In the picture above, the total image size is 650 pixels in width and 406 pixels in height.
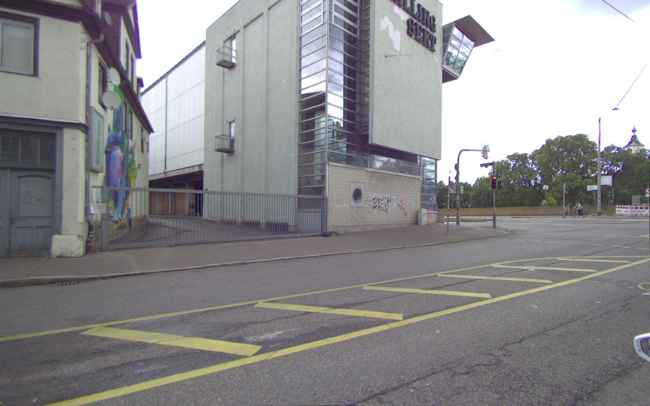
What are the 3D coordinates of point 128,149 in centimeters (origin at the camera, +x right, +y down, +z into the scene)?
(-1024, -279, 1712)

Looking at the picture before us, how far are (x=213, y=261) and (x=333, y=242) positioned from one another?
5405mm

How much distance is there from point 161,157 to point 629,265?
137 feet

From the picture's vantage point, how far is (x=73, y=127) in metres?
9.48

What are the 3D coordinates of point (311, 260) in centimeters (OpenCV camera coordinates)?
(-43, 147, 936)

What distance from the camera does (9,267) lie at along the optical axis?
749cm

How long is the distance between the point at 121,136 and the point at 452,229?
17330mm

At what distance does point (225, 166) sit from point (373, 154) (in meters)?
11.4

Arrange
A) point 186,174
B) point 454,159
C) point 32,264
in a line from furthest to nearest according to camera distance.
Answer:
point 186,174, point 454,159, point 32,264

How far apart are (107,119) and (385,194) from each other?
15.1 m

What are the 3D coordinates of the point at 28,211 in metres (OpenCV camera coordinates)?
(-8.31, 0.17, 9.26)

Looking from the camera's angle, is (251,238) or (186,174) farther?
(186,174)

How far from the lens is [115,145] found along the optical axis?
563 inches

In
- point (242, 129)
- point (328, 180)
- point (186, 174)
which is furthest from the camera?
point (186, 174)

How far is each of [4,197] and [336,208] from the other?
511 inches

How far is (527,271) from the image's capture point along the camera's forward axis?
285 inches

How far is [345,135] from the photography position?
19986 millimetres

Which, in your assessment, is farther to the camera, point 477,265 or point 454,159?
point 454,159

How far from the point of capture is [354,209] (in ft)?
63.1

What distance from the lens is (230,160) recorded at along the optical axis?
24.6m

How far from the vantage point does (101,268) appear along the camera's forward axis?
8.05m

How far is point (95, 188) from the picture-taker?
11.4m

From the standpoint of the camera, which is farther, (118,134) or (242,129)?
(242,129)
